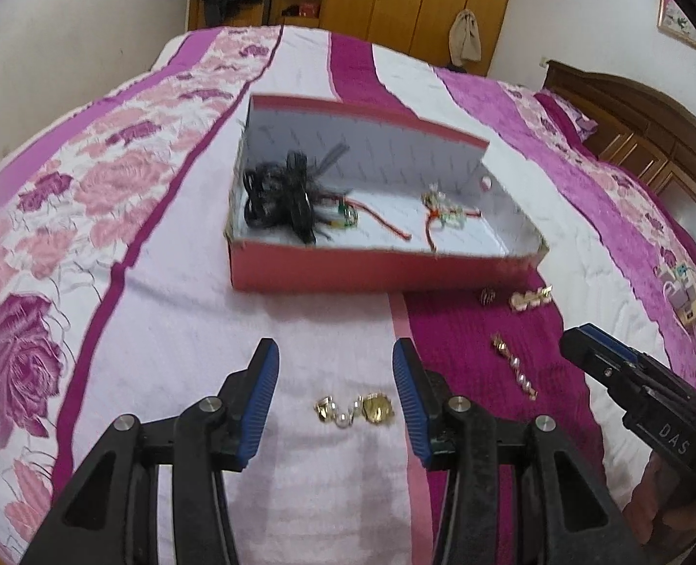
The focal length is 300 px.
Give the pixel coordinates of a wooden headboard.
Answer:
(654,124)

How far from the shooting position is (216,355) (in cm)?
15.3

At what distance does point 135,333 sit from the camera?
0.145 m

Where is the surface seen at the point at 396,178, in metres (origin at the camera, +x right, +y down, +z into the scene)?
(0.056, -0.118, 0.325)

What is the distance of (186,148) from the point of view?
0.282 meters

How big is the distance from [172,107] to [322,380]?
0.489m

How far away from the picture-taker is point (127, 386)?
12.5 centimetres

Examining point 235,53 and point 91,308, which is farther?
point 235,53

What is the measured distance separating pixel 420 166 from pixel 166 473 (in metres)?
0.353

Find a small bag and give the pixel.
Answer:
(686,297)

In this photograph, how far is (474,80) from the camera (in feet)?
3.437

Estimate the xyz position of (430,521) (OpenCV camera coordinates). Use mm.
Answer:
(46, 129, 118)

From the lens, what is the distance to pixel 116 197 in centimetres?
21.6

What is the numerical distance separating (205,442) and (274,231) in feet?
0.608

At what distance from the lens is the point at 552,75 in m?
1.267

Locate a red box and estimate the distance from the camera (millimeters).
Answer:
(318, 268), 176 millimeters

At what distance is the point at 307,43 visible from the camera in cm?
85.8

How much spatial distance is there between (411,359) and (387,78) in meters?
1.050

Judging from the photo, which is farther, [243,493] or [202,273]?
[202,273]

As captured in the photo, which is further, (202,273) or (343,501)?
(202,273)
